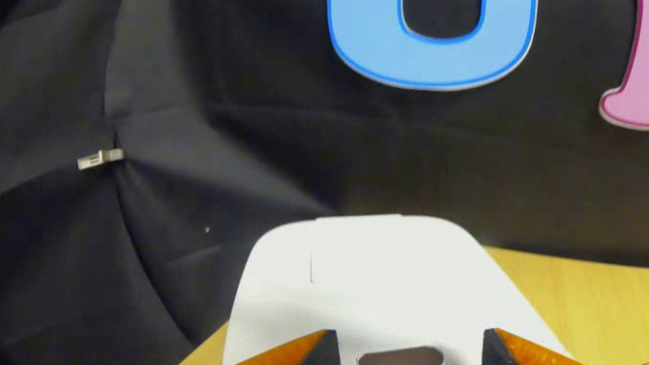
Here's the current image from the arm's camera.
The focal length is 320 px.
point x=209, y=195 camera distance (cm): 69.3
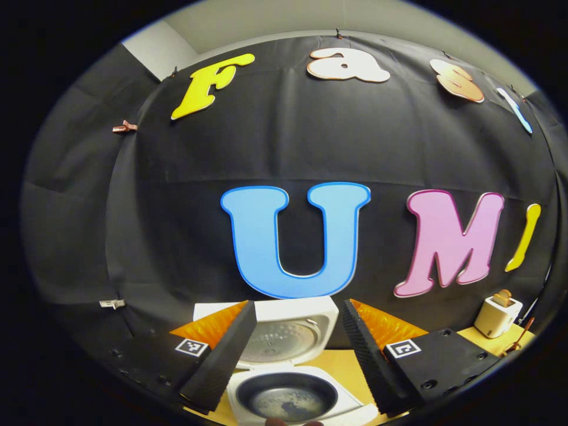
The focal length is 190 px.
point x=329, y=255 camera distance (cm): 39.7
